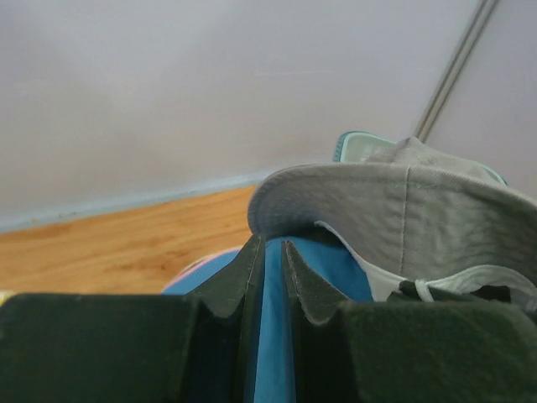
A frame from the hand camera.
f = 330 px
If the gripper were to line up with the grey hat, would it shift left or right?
Right

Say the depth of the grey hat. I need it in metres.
0.131 m

